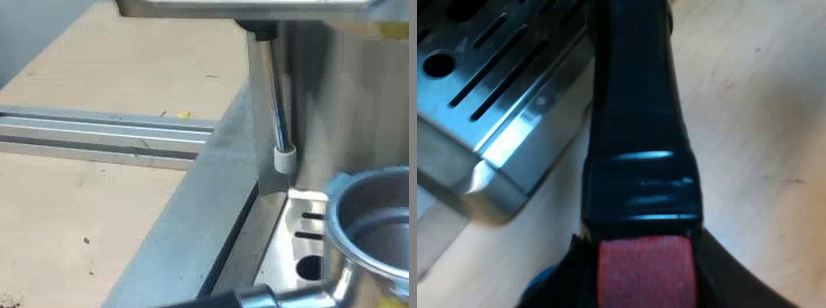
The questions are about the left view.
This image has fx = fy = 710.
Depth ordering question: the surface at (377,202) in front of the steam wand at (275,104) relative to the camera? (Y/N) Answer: Y.
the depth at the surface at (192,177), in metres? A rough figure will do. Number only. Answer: 0.46
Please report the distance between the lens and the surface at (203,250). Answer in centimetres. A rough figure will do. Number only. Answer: 41
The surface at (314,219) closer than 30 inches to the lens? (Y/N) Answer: Y.
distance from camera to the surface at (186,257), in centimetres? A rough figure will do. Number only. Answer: 41
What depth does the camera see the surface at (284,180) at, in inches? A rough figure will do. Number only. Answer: 17
